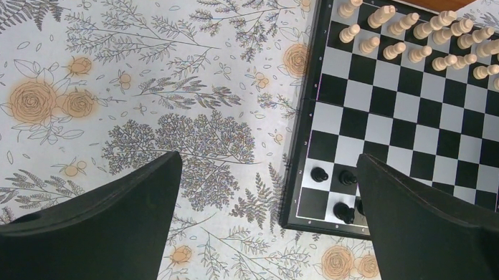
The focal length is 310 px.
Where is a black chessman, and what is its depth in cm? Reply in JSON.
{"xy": [343, 211], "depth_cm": 33.2}
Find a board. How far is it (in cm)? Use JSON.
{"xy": [417, 116], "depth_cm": 36.5}
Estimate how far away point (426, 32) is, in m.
0.36
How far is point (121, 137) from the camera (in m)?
0.31
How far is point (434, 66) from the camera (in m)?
0.37
